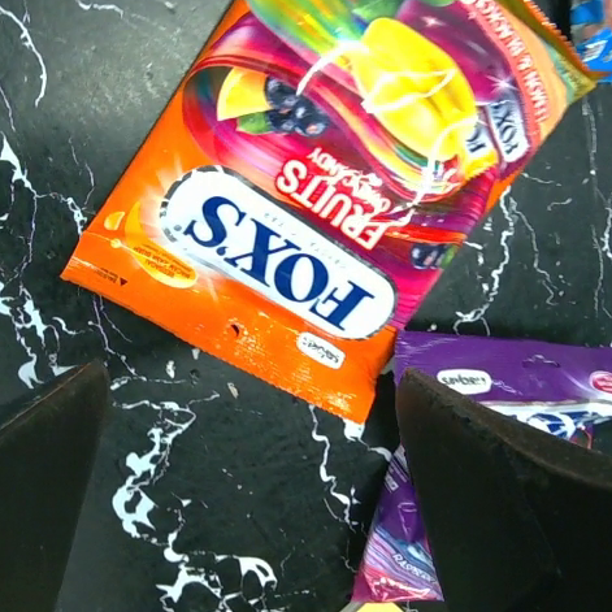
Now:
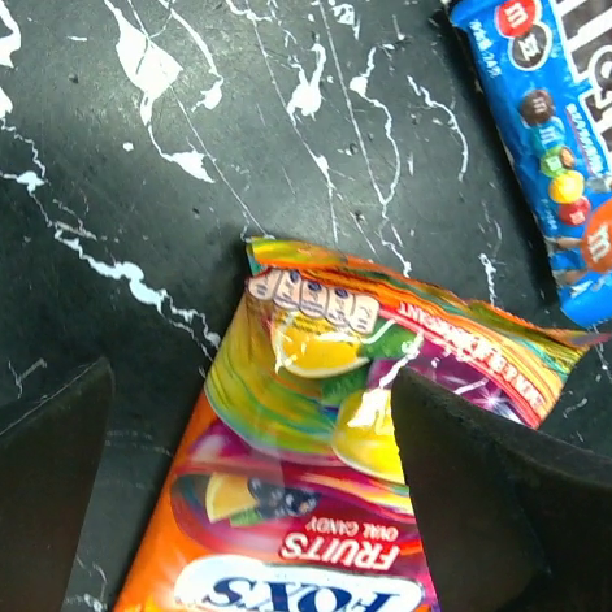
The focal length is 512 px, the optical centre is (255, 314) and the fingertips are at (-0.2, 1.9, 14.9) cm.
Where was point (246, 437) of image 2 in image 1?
[274, 27]
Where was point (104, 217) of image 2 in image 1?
out of view
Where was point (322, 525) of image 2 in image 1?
[323, 161]
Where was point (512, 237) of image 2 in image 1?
out of view
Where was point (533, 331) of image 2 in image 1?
[551, 36]
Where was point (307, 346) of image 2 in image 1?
out of view
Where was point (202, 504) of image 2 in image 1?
[213, 101]
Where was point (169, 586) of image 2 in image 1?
[159, 194]
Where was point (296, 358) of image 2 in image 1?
out of view
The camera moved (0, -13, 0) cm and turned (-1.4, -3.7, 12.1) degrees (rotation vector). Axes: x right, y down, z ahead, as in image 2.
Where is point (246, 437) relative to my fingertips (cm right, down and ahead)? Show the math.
Match in image 1: (274, 27)
Lens distortion: small
Corrected for the turn = (274, 27) rotated by (1.4, 3.7, -12.1) degrees = (245, 9)
Parallax in y = 9 - 437 = -428 px
Pixels from centre = 9 - 314 = -305 px
Depth = (focal length · move down - pixels from centre · move ahead) / parallax = (512 · (-13) - (-305) · 0) / (-428) = (-6656 - 0) / (-428) = -6656 / (-428) = 15.6 cm
Right of the camera = (x - centre x) · depth / focal length = (246 - 255) · 15.6 / 512 = -0.3 cm
Down from the camera = (y - centre y) · depth / focal length = (437 - 314) · 15.6 / 512 = 3.7 cm
Offset = (right, down, depth) - fingertips = (-0.3, 3.7, 15.6) - (-0.2, 1.9, 14.9) = (-0.1, 1.8, 0.7) cm
Is that point where the fingertips would close? maybe
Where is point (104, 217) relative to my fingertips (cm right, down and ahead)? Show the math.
Match in image 1: out of view, so can't triangulate
Estimated depth ≈ 14.7 cm
Right of the camera = (x - centre x) · depth / focal length = (104 - 255) · 14.7 / 512 = -4.3 cm
Down from the camera = (y - centre y) · depth / focal length = (217 - 314) · 14.7 / 512 = -2.8 cm
Offset = (right, down, depth) - fingertips = (-4.3, -2.8, 14.7) - (-0.2, 1.9, 14.9) = (-4.1, -4.7, -0.2) cm
Is that point where the fingertips would close? no
